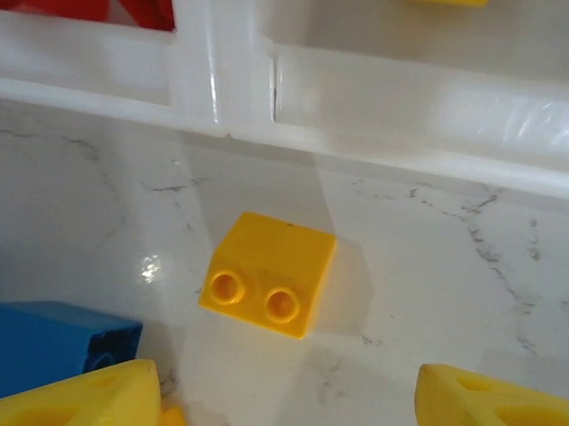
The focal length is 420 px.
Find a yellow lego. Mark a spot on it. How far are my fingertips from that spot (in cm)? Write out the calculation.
Where the fingertips would meet: pixel (288, 384), depth: about 9.3 cm
Yellow lego: pixel (268, 270), depth: about 11.4 cm
Forward = object depth - fingertip depth = 11.4 - 9.3 = 2.1 cm
Right of the fingertips: about -0.5 cm
Down from the fingertips: about -2.3 cm
Straight-line distance = sqrt(forward^2 + right^2 + down^2) = sqrt(2.1^2 + (-0.5)^2 + (-2.3)^2) = 3.2 cm
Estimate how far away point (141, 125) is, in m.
0.16
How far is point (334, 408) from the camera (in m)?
0.13
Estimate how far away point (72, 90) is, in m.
0.13
